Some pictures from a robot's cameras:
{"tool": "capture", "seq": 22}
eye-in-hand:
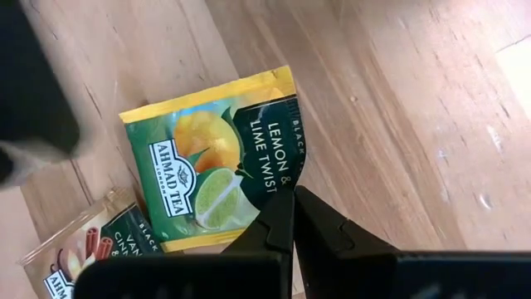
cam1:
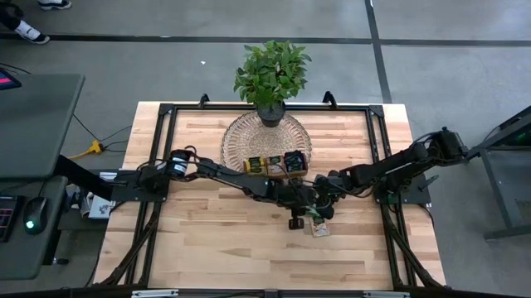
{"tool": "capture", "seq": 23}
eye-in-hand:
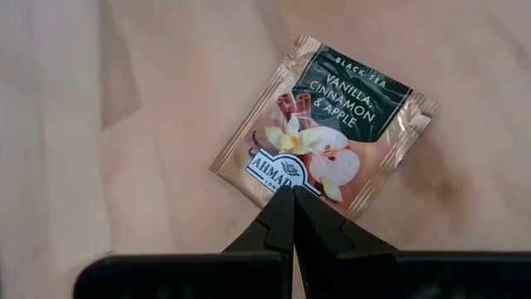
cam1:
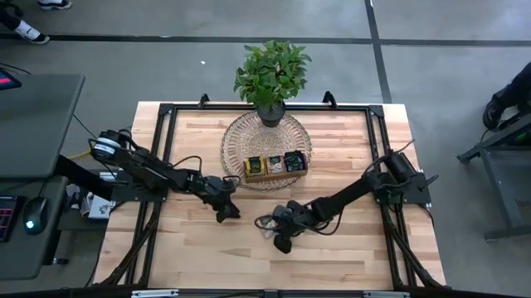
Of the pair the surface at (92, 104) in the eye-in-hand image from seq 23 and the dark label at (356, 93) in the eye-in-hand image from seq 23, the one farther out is the surface at (92, 104) in the eye-in-hand image from seq 23.
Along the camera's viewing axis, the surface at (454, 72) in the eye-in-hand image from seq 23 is ten centimetres out.
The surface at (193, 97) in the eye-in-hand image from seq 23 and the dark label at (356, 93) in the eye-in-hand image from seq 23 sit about seven centimetres from each other.
